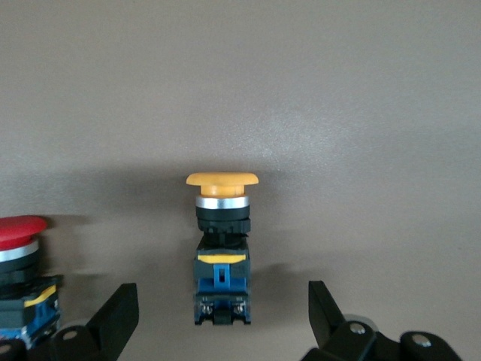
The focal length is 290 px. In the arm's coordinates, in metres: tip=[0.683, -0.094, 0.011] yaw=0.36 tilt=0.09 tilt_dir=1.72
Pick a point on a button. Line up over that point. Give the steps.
Button: pixel (222, 249)
Going straight down, the gripper lands at: (223, 287)
Offset right in the image ≈ 0.001 m
Offset up in the image ≈ 0.024 m
Image right, in the arm's axes = (cos(yaw), sin(yaw)) = (cos(0.36), sin(0.36)) = (0.936, 0.352)
Image up, in the arm's axes = (-sin(yaw), cos(yaw)) = (-0.352, 0.936)
Move = offset right × image right + offset up × image up = 0.001 × (0.936, 0.352) + 0.024 × (-0.352, 0.936) = (-0.008, 0.023) m
New position = tip + move = (0.683, -0.094) + (-0.008, 0.023) = (0.675, -0.071) m
Length of the move = √((-0.008)² + 0.023²) = 0.024 m
Already lined up (within 0.02 m)? 0.024 ≥ 0.02, so no
